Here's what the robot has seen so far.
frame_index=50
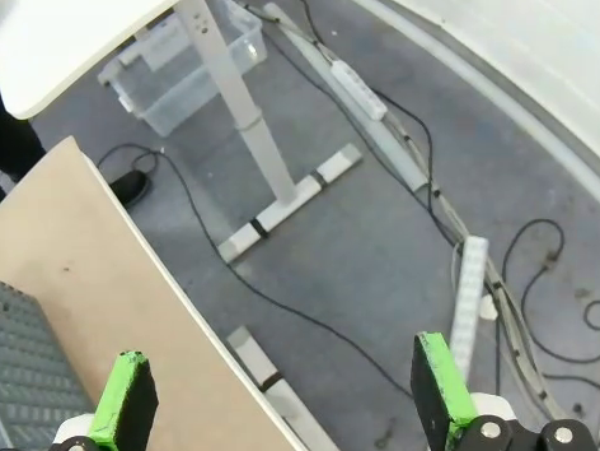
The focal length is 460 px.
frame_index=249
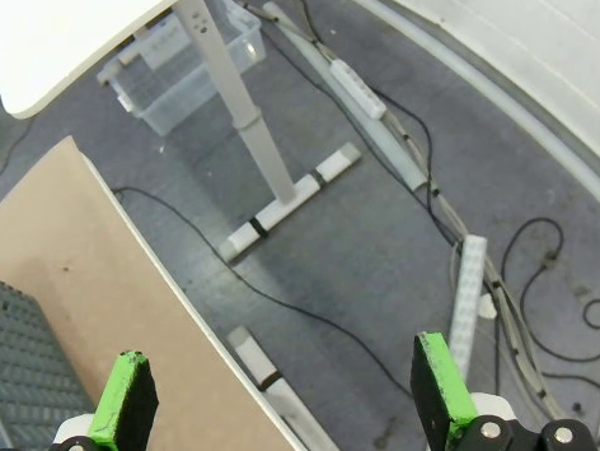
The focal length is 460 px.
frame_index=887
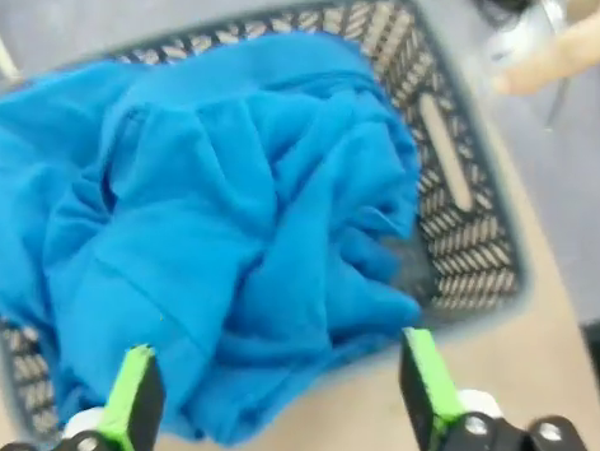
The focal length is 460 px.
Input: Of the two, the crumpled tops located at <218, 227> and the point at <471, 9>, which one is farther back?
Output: the point at <471, 9>
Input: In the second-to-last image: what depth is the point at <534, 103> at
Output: 50 inches
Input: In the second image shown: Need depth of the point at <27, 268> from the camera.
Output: 16 inches
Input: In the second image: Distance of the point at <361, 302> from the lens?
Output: 49 inches
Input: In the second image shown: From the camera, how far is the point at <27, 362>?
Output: 11 inches
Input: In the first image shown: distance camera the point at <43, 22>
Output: 22 inches
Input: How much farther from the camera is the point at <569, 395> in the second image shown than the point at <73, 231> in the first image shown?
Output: 24 inches
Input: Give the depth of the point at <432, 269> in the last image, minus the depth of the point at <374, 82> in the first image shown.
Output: -44 inches
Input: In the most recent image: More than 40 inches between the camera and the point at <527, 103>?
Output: yes
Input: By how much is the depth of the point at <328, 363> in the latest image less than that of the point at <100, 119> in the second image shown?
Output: 57 inches
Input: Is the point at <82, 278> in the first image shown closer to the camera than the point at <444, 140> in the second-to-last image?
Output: yes
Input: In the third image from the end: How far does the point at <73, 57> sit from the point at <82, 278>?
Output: 12 inches
